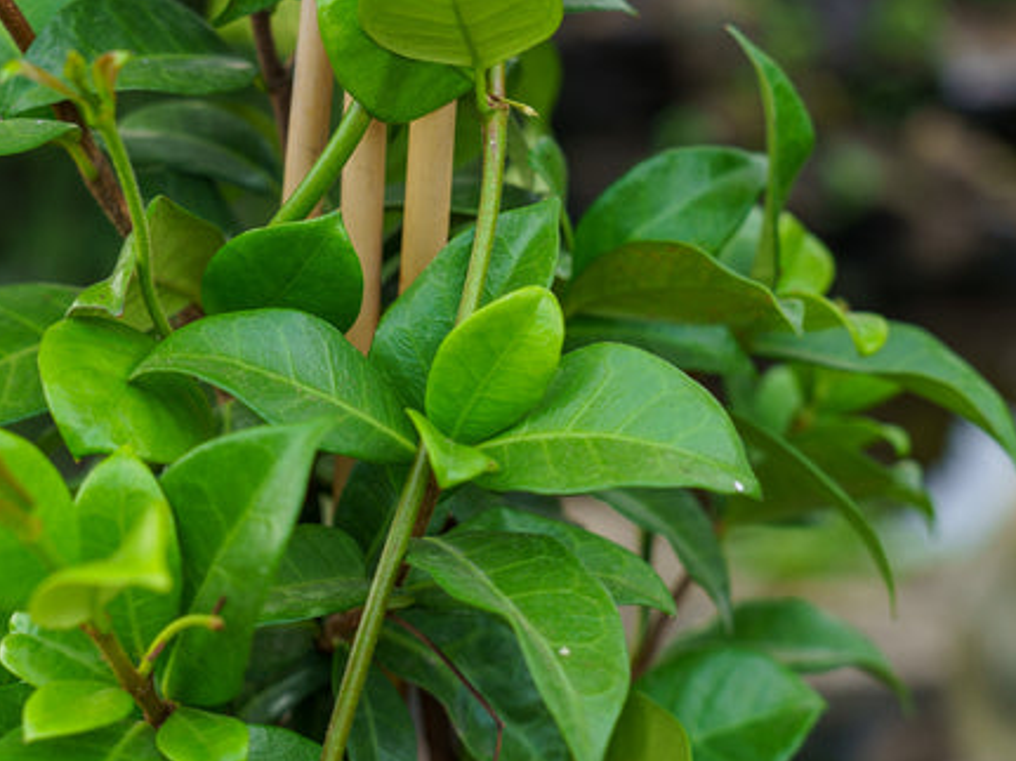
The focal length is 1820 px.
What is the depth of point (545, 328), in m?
0.355
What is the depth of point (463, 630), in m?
0.415
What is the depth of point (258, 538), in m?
0.318
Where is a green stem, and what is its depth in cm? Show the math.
Position in the image: (326, 166)
Edge pixels: (281, 225), (366, 109)
Size in pixels = √((366 - 281)² + (225 - 109)²) = 144 px
Actual size ≈ 3.0 cm
Distance from the camera = focal length · actual size / size in pixels = 1820 · 3.0 / 144 = 37.9 cm
